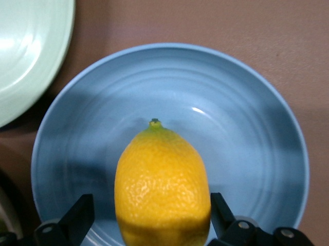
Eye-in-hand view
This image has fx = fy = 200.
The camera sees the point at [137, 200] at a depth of 10.3 centimetres.
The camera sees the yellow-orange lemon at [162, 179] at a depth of 10.3 centimetres.
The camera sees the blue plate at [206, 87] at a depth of 14.5 centimetres.
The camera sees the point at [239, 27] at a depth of 14.9 centimetres.
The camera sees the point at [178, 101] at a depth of 15.0 centimetres.
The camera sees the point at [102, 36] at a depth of 15.2 centimetres.
